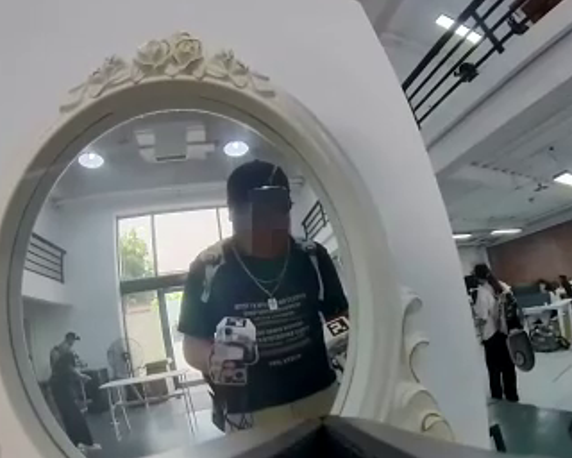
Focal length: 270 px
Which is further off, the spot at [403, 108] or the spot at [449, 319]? The spot at [403, 108] is the more distant one.
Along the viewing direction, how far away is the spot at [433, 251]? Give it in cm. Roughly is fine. I'd estimate 43 centimeters.
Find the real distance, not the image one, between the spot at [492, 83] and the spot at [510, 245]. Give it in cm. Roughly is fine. That's roughly 413 centimeters.
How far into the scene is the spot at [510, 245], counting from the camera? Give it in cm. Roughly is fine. Around 452 centimeters.
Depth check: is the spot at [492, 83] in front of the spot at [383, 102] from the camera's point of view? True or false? False.
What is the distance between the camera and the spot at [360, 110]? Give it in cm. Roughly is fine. About 49 centimeters.
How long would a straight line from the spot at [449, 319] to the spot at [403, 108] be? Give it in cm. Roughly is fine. I get 45 centimeters.
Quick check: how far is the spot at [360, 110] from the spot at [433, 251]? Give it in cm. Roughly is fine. Around 29 centimeters.
